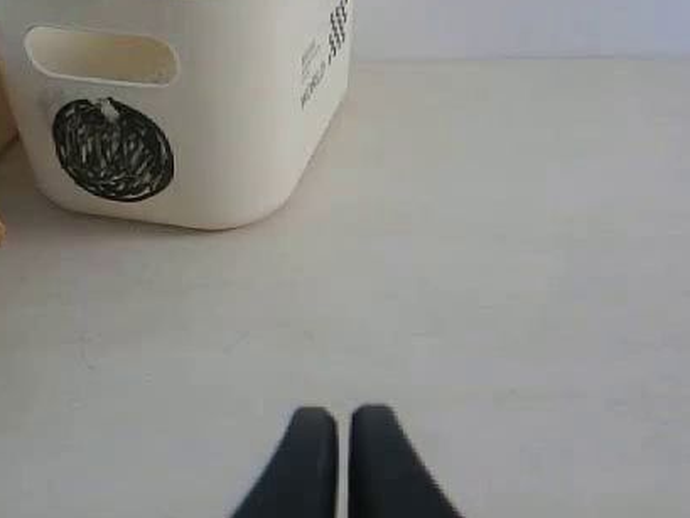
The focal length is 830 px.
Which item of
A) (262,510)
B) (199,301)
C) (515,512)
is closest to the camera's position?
(262,510)

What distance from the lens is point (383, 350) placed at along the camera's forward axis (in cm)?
39.2

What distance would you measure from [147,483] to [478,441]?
0.14m

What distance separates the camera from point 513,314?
41.2 cm

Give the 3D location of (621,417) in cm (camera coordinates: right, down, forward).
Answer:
(11.8, 6.8, 35.7)

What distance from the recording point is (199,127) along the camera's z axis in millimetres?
421

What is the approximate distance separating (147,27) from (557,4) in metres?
0.37

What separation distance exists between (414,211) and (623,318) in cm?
13.5

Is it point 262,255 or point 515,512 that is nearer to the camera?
point 515,512

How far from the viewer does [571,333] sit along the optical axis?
0.40m

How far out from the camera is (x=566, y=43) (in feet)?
2.15

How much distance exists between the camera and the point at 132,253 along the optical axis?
454 millimetres

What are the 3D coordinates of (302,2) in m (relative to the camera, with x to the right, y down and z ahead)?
(-0.022, -0.132, 0.425)

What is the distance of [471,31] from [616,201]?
0.726ft

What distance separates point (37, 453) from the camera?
345mm

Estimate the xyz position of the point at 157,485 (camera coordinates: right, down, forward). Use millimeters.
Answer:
(-74, 89, 331)

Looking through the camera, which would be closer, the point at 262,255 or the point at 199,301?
the point at 199,301

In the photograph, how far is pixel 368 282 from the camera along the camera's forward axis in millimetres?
432

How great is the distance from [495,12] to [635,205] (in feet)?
0.74

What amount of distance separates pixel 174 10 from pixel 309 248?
14.5 centimetres

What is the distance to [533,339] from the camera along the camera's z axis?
1.299 feet

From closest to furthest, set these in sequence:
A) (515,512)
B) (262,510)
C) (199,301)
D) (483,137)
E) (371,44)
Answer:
1. (262,510)
2. (515,512)
3. (199,301)
4. (483,137)
5. (371,44)

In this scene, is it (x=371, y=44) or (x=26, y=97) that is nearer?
(x=26, y=97)
